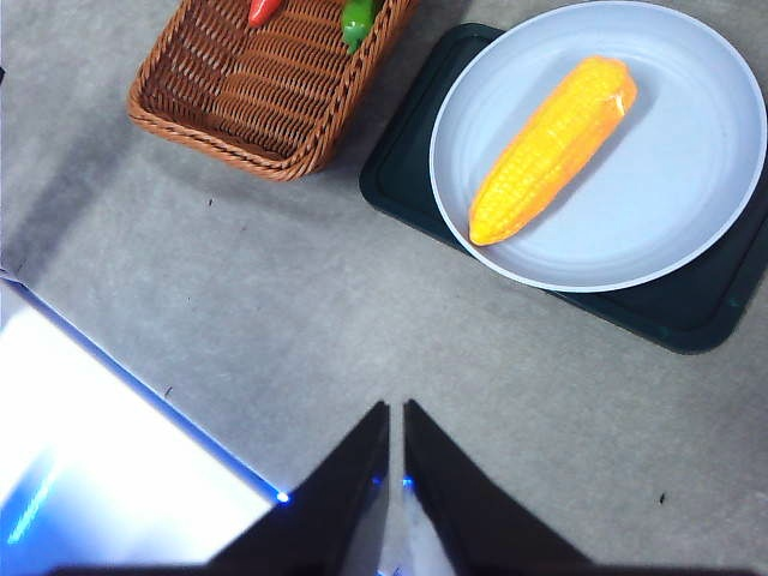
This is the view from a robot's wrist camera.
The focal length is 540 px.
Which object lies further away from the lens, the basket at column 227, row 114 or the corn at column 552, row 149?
The basket.
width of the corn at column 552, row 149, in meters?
Approx. 0.042 meters.
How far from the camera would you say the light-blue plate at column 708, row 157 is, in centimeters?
Approx. 33.5 centimeters.
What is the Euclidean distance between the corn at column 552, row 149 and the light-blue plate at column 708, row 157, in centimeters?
Approx. 9.9 centimeters.
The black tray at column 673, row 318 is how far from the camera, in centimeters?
Approx. 32.1 centimeters.
